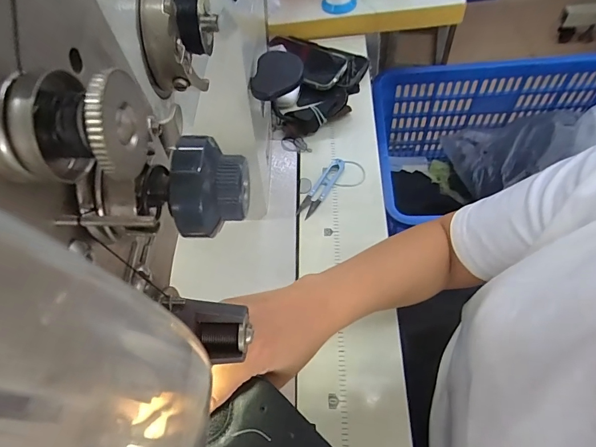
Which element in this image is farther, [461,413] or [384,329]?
[384,329]

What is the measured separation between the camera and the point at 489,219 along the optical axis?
0.326 meters

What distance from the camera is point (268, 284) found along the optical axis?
0.449 m

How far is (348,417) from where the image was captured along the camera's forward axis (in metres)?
0.379

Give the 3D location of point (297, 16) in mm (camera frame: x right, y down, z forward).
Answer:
(-1, -406, 739)

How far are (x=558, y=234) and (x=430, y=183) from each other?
0.768 meters

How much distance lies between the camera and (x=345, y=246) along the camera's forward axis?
0.506 meters

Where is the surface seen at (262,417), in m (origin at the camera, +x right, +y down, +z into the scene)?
(-0.020, 0.110, 0.212)

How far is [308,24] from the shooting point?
2.170 feet

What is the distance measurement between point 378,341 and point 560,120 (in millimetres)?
684

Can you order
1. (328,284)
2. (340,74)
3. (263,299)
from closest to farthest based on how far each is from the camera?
(263,299) → (328,284) → (340,74)

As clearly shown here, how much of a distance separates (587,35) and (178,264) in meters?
2.067

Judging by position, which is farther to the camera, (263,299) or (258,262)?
(258,262)

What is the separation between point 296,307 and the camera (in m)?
0.249

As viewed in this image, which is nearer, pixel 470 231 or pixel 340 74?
pixel 470 231

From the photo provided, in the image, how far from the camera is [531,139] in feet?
2.637

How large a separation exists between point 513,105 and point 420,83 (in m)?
0.248

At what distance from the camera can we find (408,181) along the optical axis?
3.274ft

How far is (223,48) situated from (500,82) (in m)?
0.798

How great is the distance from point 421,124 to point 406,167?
4.95 inches

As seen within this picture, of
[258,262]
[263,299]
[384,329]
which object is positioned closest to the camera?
[263,299]

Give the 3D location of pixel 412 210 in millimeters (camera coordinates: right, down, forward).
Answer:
(269, -32, 886)

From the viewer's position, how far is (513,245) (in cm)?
30.8
